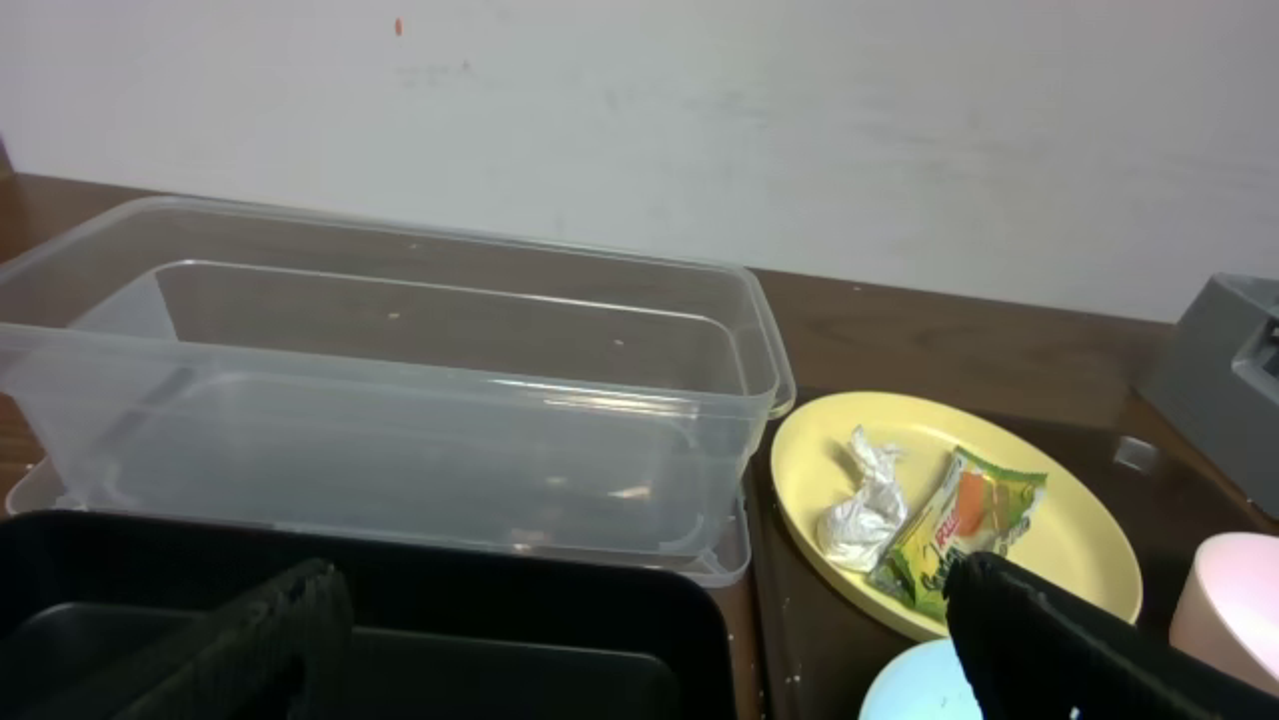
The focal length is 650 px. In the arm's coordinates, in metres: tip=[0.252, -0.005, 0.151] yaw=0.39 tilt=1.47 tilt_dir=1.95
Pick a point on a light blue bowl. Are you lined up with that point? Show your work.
Light blue bowl: at (922, 689)
Going straight down, the gripper lands: below the image
Error right in the image: about 0.119 m
Error up in the image: about 0.069 m
Image right, in the arm's axes = (cos(yaw), sin(yaw)) = (cos(0.39), sin(0.39)) = (0.925, 0.380)
Image up, in the arm's axes = (-sin(yaw), cos(yaw)) = (-0.380, 0.925)
Move = error right * image right + error up * image up = 0.119 * (0.925, 0.380) + 0.069 * (-0.380, 0.925) = (0.084, 0.109) m
Goal = tip + move = (0.252, -0.005) + (0.084, 0.109) = (0.336, 0.104) m
Distance to move = sqrt(0.084^2 + 0.109^2) = 0.138 m
Lined up (within 0.02 m)? 0.138 >= 0.02, so no
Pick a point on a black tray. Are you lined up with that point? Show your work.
Black tray: at (494, 637)
Going straight down, the gripper lands: below the image
Error right in the image: about -0.035 m
Error up in the image: about 0.099 m
Image right, in the arm's axes = (cos(yaw), sin(yaw)) = (cos(0.39), sin(0.39)) = (0.925, 0.380)
Image up, in the arm's axes = (-sin(yaw), cos(yaw)) = (-0.380, 0.925)
Move = error right * image right + error up * image up = -0.035 * (0.925, 0.380) + 0.099 * (-0.380, 0.925) = (-0.070, 0.078) m
Goal = tip + move = (0.252, -0.005) + (-0.070, 0.078) = (0.182, 0.073) m
Distance to move = sqrt((-0.070)^2 + 0.078^2) = 0.105 m
Lined up (within 0.02 m)? 0.105 >= 0.02, so no
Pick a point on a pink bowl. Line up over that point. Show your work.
Pink bowl: at (1224, 633)
Going straight down, the gripper lands: below the image
Error right in the image: about 0.256 m
Error up in the image: about 0.101 m
Image right, in the arm's axes = (cos(yaw), sin(yaw)) = (cos(0.39), sin(0.39)) = (0.925, 0.380)
Image up, in the arm's axes = (-sin(yaw), cos(yaw)) = (-0.380, 0.925)
Move = error right * image right + error up * image up = 0.256 * (0.925, 0.380) + 0.101 * (-0.380, 0.925) = (0.198, 0.191) m
Goal = tip + move = (0.252, -0.005) + (0.198, 0.191) = (0.450, 0.186) m
Distance to move = sqrt(0.198^2 + 0.191^2) = 0.275 m
Lined up before the move (within 0.02 m)? 0.275 >= 0.02, so no
